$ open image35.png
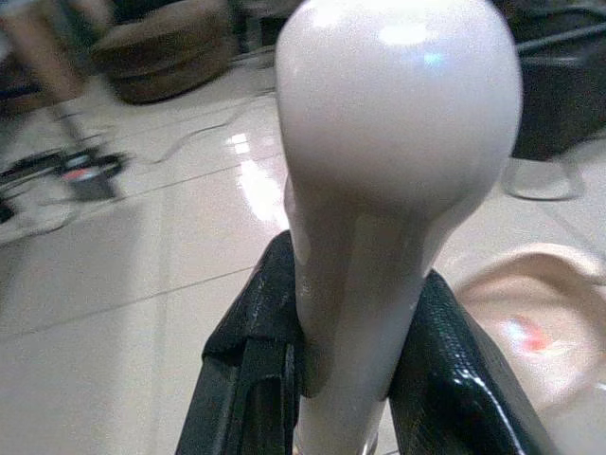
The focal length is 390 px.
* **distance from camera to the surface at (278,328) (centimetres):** 6.0
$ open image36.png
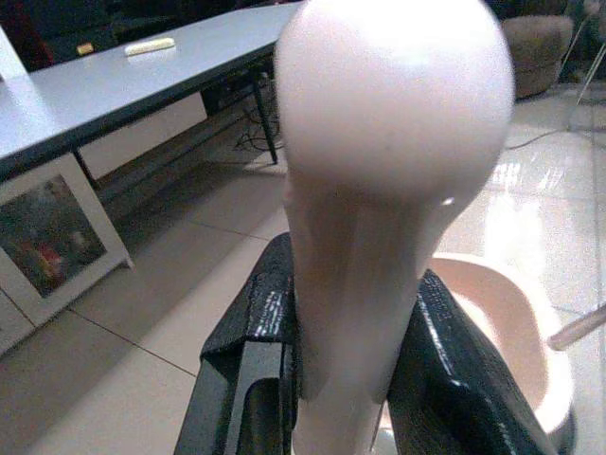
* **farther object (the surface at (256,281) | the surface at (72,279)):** surface at (72,279)
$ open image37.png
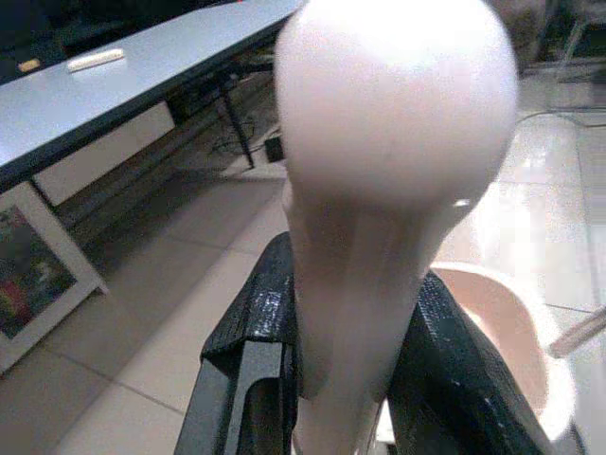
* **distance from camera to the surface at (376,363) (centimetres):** 6.4
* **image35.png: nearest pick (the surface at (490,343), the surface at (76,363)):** surface at (490,343)
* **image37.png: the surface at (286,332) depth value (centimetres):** 6.2
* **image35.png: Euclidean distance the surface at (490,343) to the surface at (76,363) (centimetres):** 101.1
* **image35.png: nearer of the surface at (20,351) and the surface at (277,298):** surface at (277,298)
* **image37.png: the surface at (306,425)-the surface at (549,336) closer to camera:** surface at (306,425)
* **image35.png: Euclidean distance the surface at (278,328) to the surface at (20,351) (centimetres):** 111.0
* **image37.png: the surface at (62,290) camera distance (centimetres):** 112.7
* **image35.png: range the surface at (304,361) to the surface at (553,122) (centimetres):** 117.6
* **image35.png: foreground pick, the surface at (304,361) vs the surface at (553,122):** surface at (304,361)
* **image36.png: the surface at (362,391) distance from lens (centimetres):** 7.0
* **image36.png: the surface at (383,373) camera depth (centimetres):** 6.8
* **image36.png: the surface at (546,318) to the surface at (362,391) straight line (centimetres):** 46.0
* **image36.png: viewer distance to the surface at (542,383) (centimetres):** 39.9
